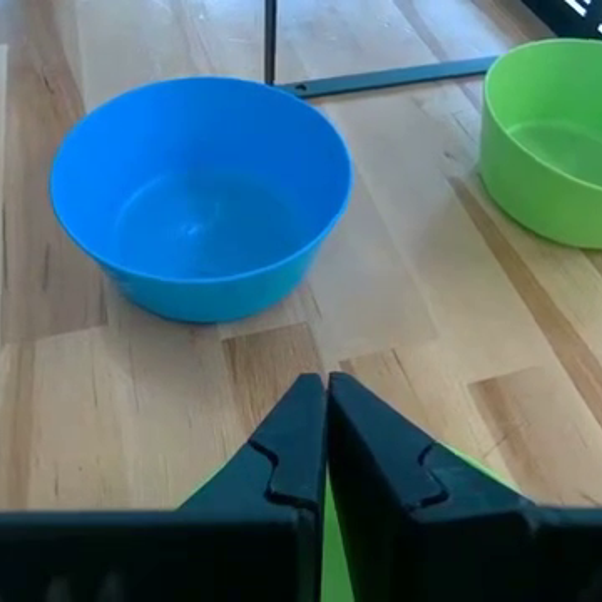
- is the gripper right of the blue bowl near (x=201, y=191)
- yes
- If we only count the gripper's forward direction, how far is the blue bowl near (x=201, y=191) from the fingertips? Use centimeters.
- approx. 17.7 centimeters
